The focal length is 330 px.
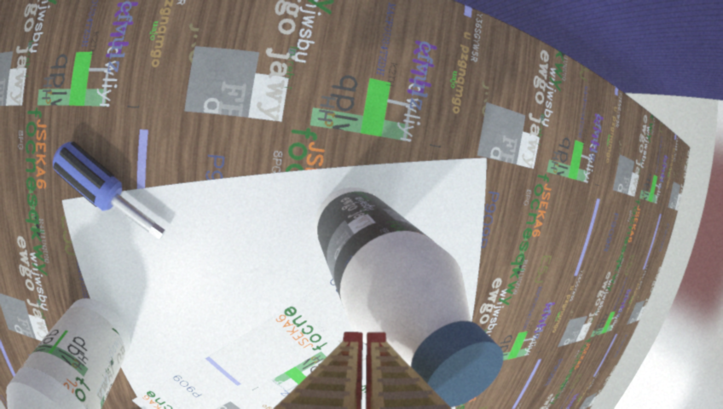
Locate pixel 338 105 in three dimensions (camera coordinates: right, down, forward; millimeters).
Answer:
(-16, -72, 228)

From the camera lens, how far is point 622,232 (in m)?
0.36

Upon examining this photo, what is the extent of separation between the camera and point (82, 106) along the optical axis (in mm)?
175

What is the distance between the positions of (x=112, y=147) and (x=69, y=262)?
0.11 metres

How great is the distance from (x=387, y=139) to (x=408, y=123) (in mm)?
22

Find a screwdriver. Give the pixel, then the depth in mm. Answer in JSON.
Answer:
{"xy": [98, 185], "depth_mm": 172}

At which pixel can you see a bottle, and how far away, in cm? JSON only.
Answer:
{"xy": [406, 293], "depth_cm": 11.7}

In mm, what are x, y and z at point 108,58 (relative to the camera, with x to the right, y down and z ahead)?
(-188, -108, 173)

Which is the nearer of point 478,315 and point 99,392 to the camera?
point 99,392

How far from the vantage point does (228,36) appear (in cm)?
19.5

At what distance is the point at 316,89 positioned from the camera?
221 millimetres

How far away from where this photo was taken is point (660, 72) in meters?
0.37

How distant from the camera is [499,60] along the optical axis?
0.821ft

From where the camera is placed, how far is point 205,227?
225 mm

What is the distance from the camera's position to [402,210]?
261 millimetres

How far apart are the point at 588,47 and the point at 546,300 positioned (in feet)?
1.40

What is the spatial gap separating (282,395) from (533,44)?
16.65 inches

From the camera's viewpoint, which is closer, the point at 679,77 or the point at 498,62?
the point at 498,62

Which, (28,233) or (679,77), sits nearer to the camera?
(28,233)
